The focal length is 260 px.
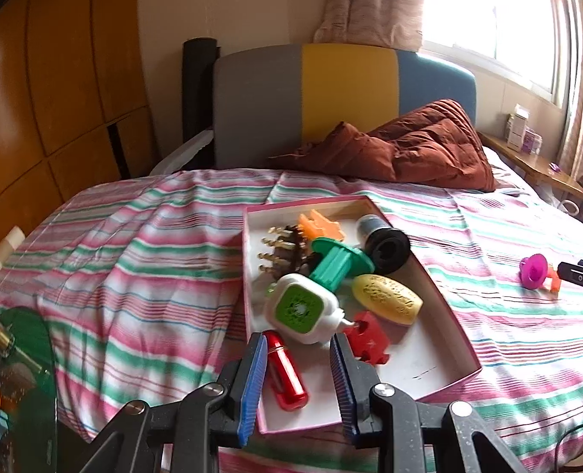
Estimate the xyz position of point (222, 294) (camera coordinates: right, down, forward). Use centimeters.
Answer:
(-7.8, 6.3, 28.1)

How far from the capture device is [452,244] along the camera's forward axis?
34.3 centimetres

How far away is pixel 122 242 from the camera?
1.269ft

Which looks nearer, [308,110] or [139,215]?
[139,215]

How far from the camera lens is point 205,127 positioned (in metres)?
1.085

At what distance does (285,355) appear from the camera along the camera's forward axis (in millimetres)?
195

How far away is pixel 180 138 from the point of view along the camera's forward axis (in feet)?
4.342

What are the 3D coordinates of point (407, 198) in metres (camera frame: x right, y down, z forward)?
(0.212, -0.075, 0.449)

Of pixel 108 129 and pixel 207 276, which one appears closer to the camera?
pixel 207 276

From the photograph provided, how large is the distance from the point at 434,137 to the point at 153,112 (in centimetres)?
141.2

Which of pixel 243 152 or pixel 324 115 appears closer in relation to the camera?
pixel 324 115

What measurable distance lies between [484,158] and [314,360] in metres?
0.646

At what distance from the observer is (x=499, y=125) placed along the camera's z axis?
1039 mm

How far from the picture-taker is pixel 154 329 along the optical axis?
0.246 metres

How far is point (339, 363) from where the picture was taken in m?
0.087

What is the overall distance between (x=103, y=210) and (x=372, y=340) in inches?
24.39

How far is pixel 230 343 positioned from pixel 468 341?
0.221 meters
